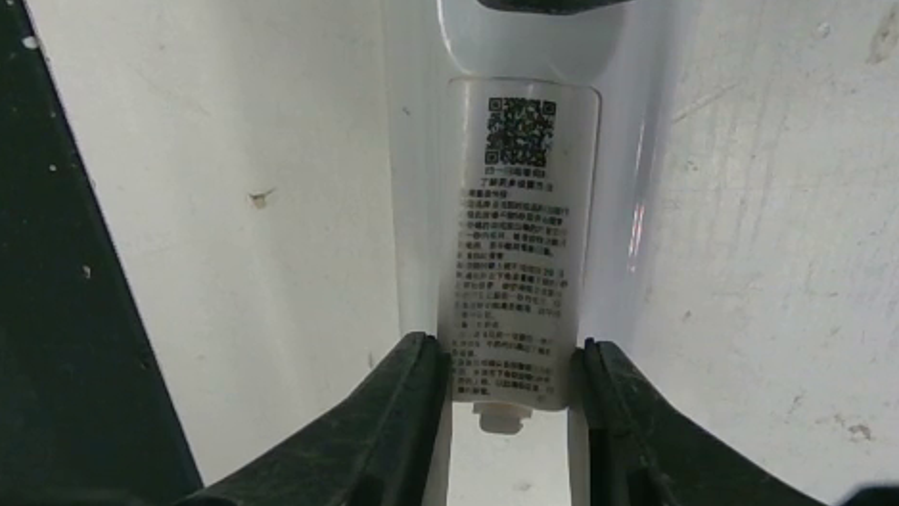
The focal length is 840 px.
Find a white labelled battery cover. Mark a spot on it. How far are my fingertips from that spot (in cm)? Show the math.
Where the fingertips would meet: at (508, 355), depth ~ 14.9 cm
White labelled battery cover: at (510, 269), depth ~ 13.8 cm
Forward = object depth - fingertip depth = 13.8 - 14.9 = -1.1 cm
Right of the fingertips ~ 0.1 cm
Down from the fingertips ~ -1.6 cm
Straight-line distance = sqrt(forward**2 + right**2 + down**2) = sqrt((-1.1)**2 + 0.1**2 + (-1.6)**2) = 1.9 cm
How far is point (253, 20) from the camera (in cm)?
15.2
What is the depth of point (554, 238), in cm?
13.6
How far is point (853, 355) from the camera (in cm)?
18.8
